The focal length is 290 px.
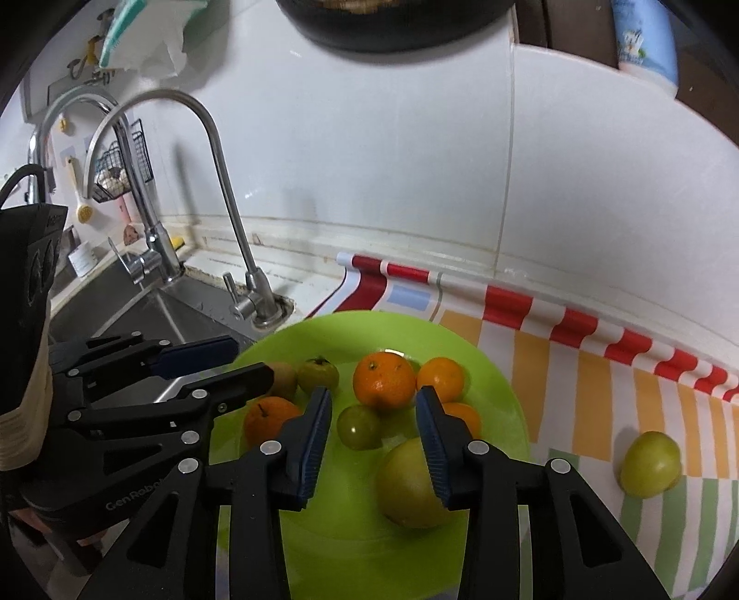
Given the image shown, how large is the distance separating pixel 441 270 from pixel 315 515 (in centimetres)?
21.6

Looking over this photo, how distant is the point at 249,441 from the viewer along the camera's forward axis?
0.142m

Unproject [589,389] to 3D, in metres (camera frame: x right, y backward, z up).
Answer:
(0.179, -0.182, -0.060)

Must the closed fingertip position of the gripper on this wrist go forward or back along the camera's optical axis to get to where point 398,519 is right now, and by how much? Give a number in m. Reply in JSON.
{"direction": "back", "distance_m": 0.021}

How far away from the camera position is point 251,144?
276 mm

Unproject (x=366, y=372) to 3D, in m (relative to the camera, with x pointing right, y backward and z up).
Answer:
(-0.005, -0.173, -0.034)

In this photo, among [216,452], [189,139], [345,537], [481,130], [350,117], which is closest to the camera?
[345,537]

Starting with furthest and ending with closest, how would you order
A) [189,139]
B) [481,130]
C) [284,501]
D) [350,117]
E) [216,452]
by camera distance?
[189,139] > [350,117] > [481,130] > [216,452] > [284,501]

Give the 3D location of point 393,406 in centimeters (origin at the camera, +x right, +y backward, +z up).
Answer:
(1.2, -16.8, -5.4)

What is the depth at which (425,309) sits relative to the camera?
271 millimetres

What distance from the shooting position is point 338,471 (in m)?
0.155

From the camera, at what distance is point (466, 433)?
8.3 centimetres

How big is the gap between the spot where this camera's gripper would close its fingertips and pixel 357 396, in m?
0.050

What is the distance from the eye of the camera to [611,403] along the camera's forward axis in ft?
0.547

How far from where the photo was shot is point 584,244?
0.182 metres

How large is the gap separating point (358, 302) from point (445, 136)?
17.7cm

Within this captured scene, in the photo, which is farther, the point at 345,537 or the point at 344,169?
the point at 344,169

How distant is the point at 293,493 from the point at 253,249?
37.1 centimetres

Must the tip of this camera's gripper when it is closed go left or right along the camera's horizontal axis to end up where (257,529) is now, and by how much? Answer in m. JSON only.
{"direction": "left", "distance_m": 0.027}

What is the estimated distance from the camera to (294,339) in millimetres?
224

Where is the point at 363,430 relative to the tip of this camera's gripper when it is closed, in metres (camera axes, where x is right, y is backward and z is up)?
(-0.007, -0.026, -0.029)

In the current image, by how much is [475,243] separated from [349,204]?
0.132 meters

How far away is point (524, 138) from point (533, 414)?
0.205 metres

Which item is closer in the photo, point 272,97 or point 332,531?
point 332,531

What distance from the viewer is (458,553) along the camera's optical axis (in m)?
0.103

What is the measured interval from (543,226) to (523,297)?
6.3 cm

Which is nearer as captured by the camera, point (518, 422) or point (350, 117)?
point (518, 422)
